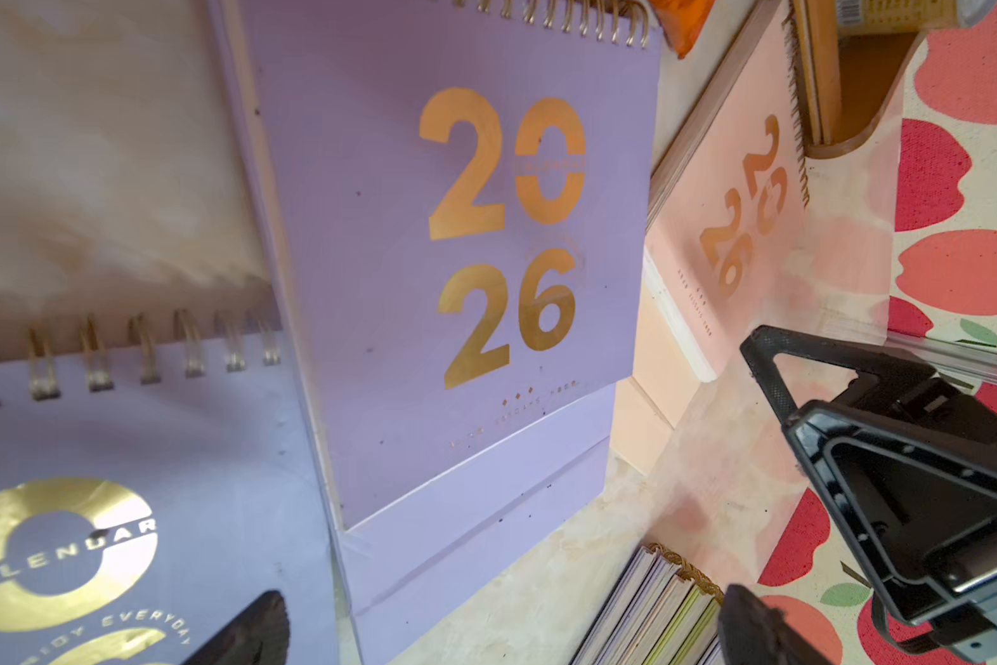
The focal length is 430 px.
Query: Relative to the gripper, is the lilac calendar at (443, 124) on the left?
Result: Yes
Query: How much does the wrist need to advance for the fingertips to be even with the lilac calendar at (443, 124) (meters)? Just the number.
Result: 0.071
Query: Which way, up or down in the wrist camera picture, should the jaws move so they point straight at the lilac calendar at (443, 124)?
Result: up
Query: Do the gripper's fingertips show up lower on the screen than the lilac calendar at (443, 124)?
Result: Yes
